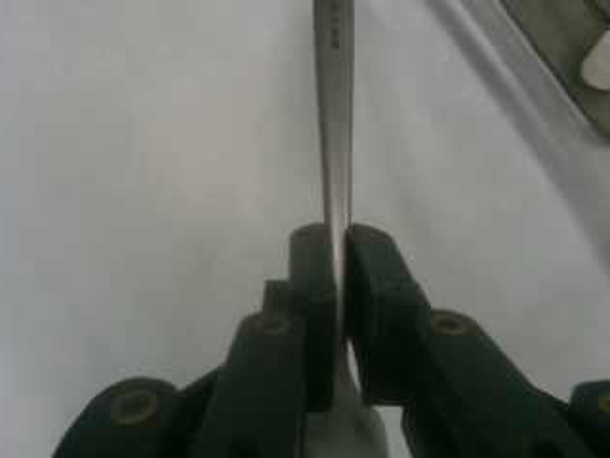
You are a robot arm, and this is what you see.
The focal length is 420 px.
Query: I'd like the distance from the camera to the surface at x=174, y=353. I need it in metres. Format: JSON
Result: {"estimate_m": 0.148}
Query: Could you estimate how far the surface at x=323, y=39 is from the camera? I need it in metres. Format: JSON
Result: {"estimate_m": 0.090}
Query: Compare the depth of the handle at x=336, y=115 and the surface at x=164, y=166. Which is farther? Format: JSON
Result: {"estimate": "surface at x=164, y=166"}
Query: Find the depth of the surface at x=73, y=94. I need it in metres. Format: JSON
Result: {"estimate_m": 0.156}
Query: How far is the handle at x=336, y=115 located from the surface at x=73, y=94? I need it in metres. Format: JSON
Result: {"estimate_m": 0.119}
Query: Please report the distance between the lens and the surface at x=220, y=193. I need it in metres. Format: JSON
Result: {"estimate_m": 0.153}
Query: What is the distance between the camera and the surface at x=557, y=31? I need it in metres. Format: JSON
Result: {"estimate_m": 0.143}
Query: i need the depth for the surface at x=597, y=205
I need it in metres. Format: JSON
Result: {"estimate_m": 0.153}
